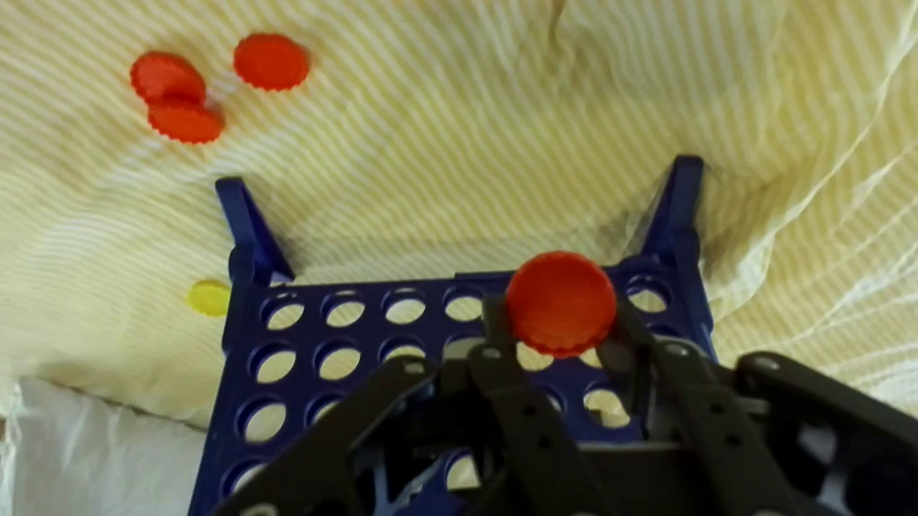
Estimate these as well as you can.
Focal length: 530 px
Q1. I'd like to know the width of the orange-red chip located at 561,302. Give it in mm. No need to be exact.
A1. It measures about 31 millimeters.

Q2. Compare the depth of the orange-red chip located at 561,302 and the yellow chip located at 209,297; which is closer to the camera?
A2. Going with the orange-red chip.

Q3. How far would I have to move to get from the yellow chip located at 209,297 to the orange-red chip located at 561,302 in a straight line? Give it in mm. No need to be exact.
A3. Approximately 303 millimeters.

